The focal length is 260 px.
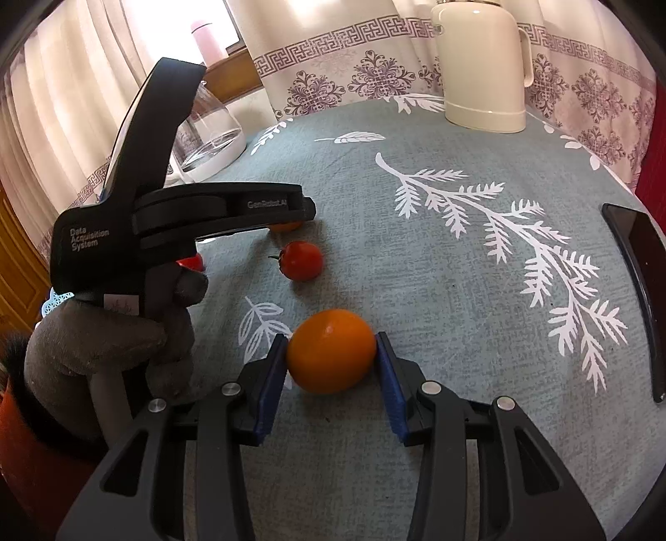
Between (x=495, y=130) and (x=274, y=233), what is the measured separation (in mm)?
298

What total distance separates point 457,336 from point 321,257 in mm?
95

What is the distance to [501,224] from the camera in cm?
14.8

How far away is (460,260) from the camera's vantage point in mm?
141

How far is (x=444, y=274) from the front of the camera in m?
0.139

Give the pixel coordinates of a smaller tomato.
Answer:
(192, 263)

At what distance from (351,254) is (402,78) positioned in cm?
47.0

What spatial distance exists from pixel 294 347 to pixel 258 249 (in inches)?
4.90

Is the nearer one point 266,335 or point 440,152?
point 266,335

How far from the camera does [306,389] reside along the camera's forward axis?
0.105 meters

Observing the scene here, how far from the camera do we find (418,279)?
0.470 feet

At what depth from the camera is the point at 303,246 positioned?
16.0cm

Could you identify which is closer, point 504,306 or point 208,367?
point 504,306

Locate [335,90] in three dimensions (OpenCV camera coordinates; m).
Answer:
(0.011, -0.405, 0.462)

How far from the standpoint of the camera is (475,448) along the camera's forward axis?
0.078 m

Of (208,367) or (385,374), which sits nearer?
(385,374)

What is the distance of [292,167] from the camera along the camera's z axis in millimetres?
290

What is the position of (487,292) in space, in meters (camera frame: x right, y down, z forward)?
(0.086, 0.010, 0.122)
